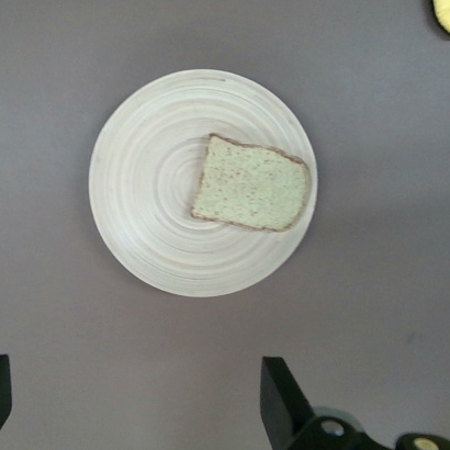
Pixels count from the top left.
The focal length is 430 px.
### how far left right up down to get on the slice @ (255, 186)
Right 13.2 centimetres, up 7.3 centimetres.

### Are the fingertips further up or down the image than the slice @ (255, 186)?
Down.

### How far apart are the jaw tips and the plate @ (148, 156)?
44.6 centimetres.

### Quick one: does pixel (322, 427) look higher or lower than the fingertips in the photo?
Lower.

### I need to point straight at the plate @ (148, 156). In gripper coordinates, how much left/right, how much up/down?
Left 1.0 centimetres, up 11.3 centimetres.

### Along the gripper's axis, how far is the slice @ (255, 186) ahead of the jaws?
40.7 centimetres.

